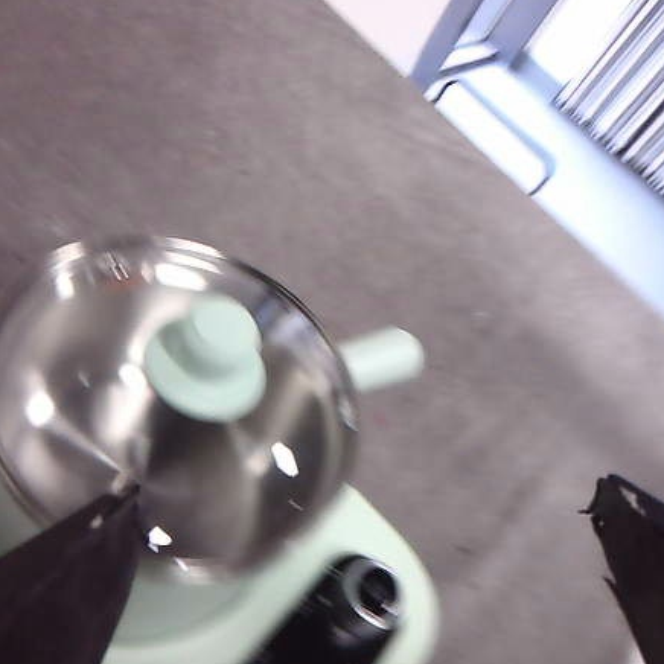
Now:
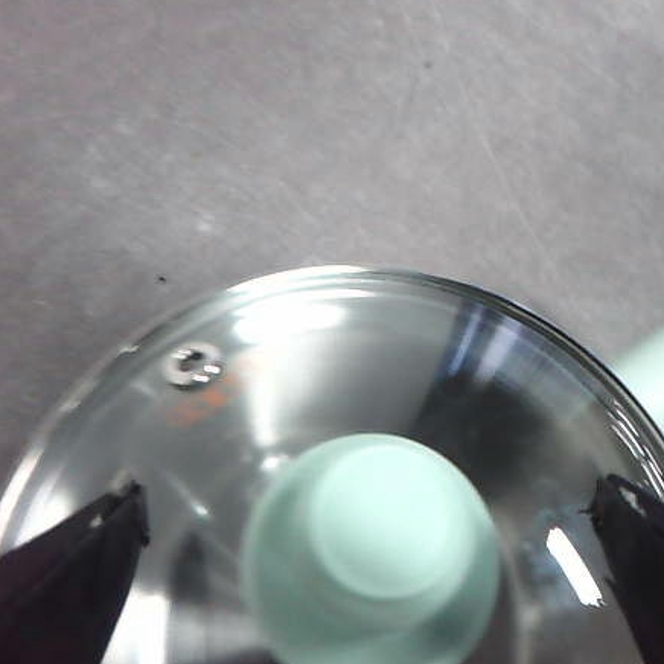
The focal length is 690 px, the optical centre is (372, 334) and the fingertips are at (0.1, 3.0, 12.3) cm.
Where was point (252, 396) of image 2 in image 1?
[141, 295]
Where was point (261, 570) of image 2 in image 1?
[153, 354]
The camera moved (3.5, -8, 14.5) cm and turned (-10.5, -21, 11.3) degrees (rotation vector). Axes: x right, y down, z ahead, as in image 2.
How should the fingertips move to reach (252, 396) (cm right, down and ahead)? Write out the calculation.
Same point in image 1: (141, 295)
Lens distortion: small
With the camera's turn undone = (141, 295) rotated by (10.5, 21, -11.3) degrees = (384, 191)
Parallax in y = 191 − 396 = -205 px
Pixels from centre = 191 − 334 = -143 px
Depth = (focal length × move down − pixels from centre × move ahead) ÷ parallax = (690 × (-8) − (-143) × 14.5) ÷ (-205) = (-5520 − (-2073.5)) ÷ (-205) = -3446.5 ÷ (-205) = 16.8 cm
Right of the camera = (x − centre x) × depth ÷ focal length = (252 − 372) × 16.8 ÷ 690 = -2.9 cm
Down from the camera = (y − centre y) × depth ÷ focal length = (396 − 334) × 16.8 ÷ 690 = 1.5 cm
Offset = (right, down, depth) − fingertips = (-2.9, 1.5, 16.8) − (0.1, 3.0, 12.3) = (-3.0, -1.5, 4.5) cm
Between the fingers? no
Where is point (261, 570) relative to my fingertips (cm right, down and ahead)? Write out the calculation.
Same point in image 1: (153, 354)
Lens distortion: small
With the camera's turn undone = (153, 354) rotated by (10.5, 21, -11.3) degrees = (407, 245)
Parallax in y = 245 − 570 = -325 px
Pixels from centre = 245 − 334 = -89 px
Depth = (focal length × move down − pixels from centre × move ahead) ÷ parallax = (690 × (-8) − (-89) × 14.5) ÷ (-325) = (-5520 − (-1290.5)) ÷ (-325) = -4229.5 ÷ (-325) = 13.0 cm
Right of the camera = (x − centre x) × depth ÷ focal length = (261 − 372) × 13.0 ÷ 690 = -2.1 cm
Down from the camera = (y − centre y) × depth ÷ focal length = (570 − 334) × 13.0 ÷ 690 = 4.4 cm
Offset = (right, down, depth) − fingertips = (-2.1, 4.4, 13.0) − (0.1, 3.0, 12.3) = (-2.2, 1.4, 0.7) cm
Between the fingers? maybe
